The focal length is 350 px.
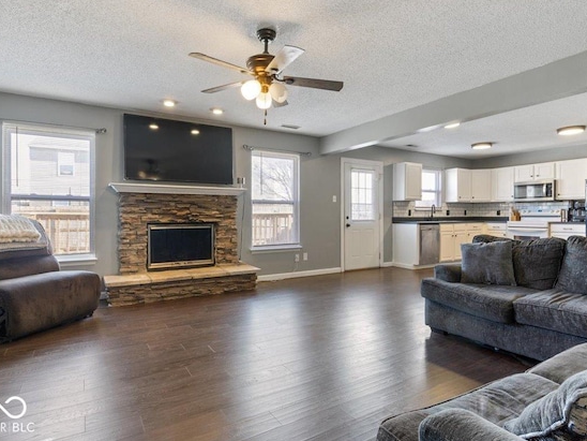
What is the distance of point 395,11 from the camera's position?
2.30 meters

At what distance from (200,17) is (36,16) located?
1132 millimetres

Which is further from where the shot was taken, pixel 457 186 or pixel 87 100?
pixel 457 186

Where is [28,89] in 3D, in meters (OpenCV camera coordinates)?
(-2.94, -1.45, 3.84)

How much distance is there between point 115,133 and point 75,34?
207 centimetres

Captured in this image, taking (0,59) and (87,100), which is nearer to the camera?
(0,59)

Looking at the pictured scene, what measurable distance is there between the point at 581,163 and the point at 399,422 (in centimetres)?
741

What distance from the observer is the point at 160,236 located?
483cm

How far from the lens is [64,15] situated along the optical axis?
236 cm

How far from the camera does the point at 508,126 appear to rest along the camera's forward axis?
17.2ft

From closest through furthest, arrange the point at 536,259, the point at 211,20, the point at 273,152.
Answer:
1. the point at 211,20
2. the point at 536,259
3. the point at 273,152

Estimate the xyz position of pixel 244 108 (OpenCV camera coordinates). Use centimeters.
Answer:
(-64, -146, 453)

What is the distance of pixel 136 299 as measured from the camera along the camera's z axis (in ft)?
14.0

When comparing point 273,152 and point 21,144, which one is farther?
point 273,152

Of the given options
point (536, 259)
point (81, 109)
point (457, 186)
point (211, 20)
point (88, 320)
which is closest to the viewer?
point (211, 20)

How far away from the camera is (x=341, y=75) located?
11.0 feet

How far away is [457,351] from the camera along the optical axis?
2.79 meters

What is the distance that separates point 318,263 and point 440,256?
2719mm

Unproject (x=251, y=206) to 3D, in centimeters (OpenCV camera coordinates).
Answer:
(-68, -22, 557)

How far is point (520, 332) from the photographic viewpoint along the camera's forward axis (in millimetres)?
2568

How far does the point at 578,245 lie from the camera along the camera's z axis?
2814mm

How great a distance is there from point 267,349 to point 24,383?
1.63 meters

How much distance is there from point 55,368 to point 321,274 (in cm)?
436
